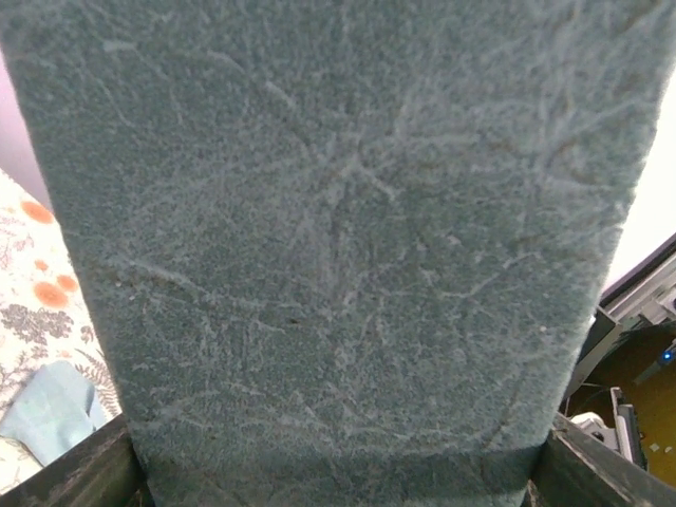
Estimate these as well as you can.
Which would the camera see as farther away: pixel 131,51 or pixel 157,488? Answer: pixel 157,488
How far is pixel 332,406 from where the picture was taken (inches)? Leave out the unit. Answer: 2.6
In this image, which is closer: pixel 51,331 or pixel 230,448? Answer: pixel 230,448
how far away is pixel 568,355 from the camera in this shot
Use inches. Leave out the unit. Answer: 2.5
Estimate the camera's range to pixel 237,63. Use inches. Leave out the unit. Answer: 1.9
